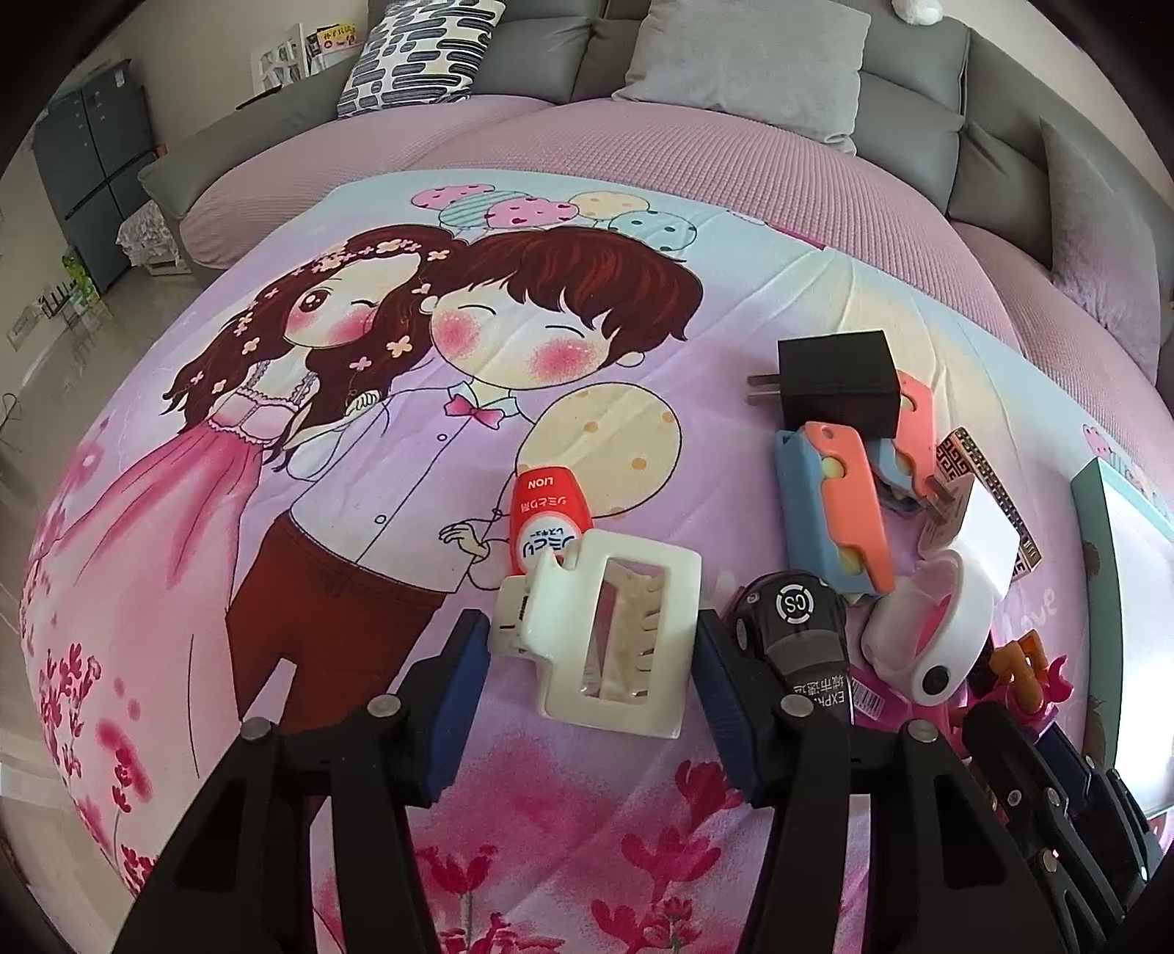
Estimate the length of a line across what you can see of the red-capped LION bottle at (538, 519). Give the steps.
Physical span ~ 2.6 cm
Opposite edges: (509, 522), (590, 515)
Span in the image = sqrt((590 - 509)**2 + (522 - 515)**2) = 81 px
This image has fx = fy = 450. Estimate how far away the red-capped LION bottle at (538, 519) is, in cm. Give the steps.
Distance from the camera = focal length * physical span / span in the image = 450 * 2.6 / 81 = 14.4 cm
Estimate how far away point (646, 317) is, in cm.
20.6
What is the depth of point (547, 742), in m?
0.122
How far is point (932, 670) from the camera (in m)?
0.098
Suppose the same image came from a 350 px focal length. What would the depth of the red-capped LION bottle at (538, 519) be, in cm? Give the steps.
Distance from the camera = focal length * physical span / span in the image = 350 * 2.6 / 81 = 11.2 cm
